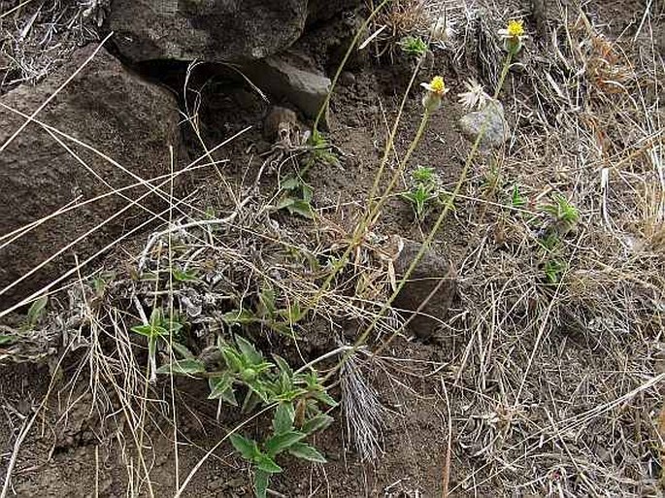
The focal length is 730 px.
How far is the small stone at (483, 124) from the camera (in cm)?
65.1
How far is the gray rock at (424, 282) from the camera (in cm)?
51.5
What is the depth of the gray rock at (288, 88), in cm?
55.2
